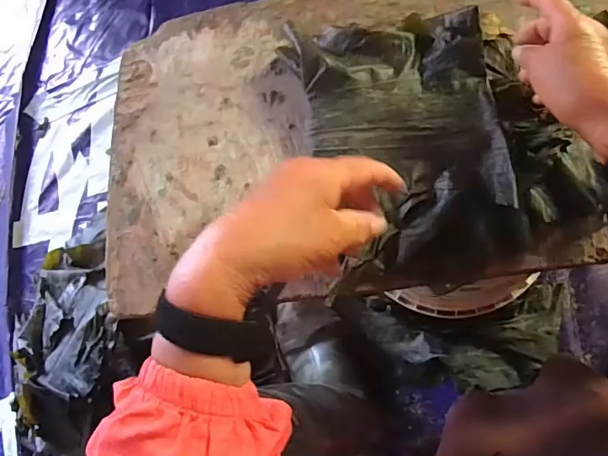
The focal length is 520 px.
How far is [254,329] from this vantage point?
101.7 centimetres

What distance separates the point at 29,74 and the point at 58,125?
7.70 inches

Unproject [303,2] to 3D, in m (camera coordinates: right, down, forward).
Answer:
(-0.008, -0.220, 0.474)

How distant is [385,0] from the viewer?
458 mm

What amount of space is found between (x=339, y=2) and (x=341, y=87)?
0.392 ft

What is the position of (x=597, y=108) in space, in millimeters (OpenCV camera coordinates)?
(178, -78, 277)

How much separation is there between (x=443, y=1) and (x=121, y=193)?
0.347m

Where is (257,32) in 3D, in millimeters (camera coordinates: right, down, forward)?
(-51, -188, 476)

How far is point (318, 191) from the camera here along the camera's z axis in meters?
0.307

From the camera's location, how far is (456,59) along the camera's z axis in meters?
0.414

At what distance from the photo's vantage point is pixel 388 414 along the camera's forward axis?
2.394ft

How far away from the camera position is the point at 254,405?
11.47 inches

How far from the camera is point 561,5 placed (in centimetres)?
30.8

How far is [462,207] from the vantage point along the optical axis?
382 millimetres

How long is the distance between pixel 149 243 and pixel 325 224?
0.206 metres

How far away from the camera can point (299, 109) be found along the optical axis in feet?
1.436
